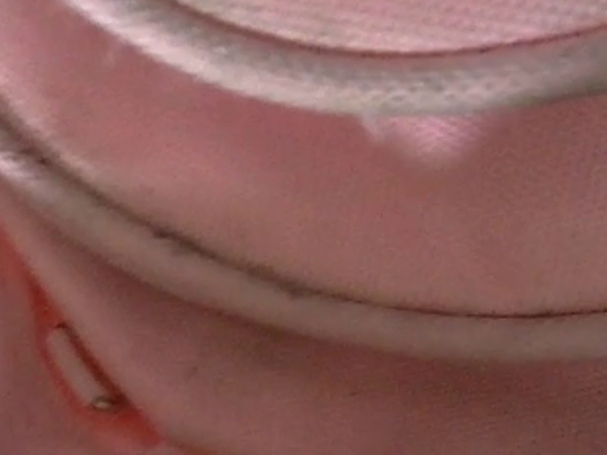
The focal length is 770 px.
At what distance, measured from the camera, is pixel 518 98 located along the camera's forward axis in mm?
73

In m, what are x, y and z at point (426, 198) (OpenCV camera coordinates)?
(0.012, -0.003, 0.078)

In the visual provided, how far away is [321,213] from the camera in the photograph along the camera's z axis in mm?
79

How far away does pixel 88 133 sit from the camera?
0.08 m

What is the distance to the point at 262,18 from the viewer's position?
0.07 meters

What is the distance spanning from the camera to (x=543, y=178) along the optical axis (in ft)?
0.25

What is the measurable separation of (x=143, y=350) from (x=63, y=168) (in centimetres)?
2.1

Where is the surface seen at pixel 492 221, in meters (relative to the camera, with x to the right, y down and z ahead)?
(0.018, 0.000, 0.077)

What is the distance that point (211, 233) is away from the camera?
0.263 ft

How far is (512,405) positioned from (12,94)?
0.06 m

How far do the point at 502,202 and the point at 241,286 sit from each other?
27 millimetres

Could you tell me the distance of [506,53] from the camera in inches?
2.83

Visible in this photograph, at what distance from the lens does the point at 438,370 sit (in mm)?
79

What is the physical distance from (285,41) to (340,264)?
0.073ft

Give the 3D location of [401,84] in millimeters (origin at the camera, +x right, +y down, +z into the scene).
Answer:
(9, -13, 74)

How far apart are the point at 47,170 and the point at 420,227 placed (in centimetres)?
3.9

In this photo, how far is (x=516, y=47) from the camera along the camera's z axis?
0.236 ft
